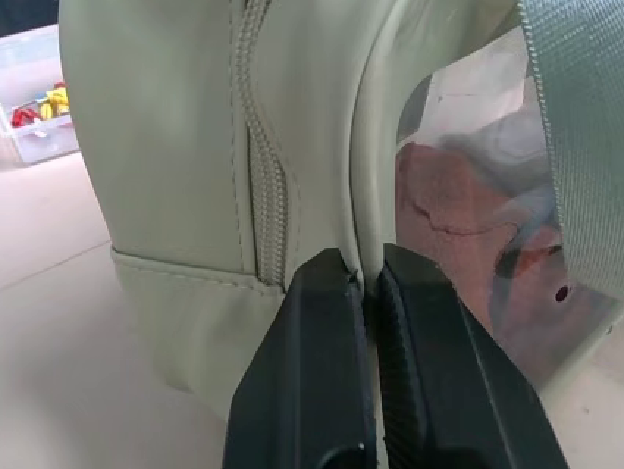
Prompt: At what distance from the camera does the spot at (16,465) appear in mm?
Response: 180 mm

Prompt: how far away is the spot at (16,465) from the spot at (181,259)
Report lengths in mm.
Response: 97 mm

Prompt: Let me know the depth of the spot at (181,259). Report lengths in mm.
Response: 143 mm

Prompt: Who is nearer to the camera, the spot at (498,377) or the spot at (263,138)?
Response: the spot at (498,377)

Prompt: Camera-to-spot at (103,446) range in mm?
Response: 183 mm

